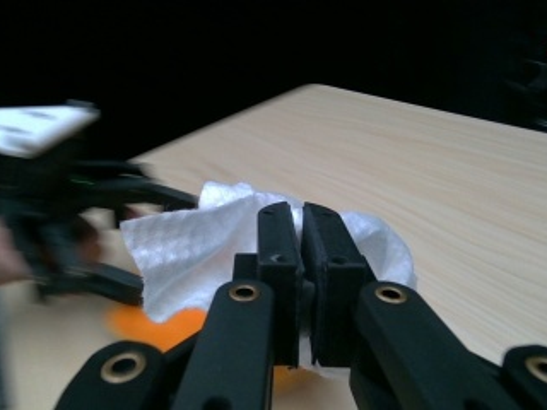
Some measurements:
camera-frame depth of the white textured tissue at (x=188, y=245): 0.105 metres.
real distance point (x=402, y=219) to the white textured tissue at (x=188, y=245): 0.304 metres.
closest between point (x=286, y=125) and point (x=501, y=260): Point (x=501, y=260).
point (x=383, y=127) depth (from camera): 0.541 metres.
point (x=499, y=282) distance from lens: 0.293 metres.
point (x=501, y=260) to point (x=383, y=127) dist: 0.281 metres.
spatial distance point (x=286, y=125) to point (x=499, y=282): 0.390 metres.
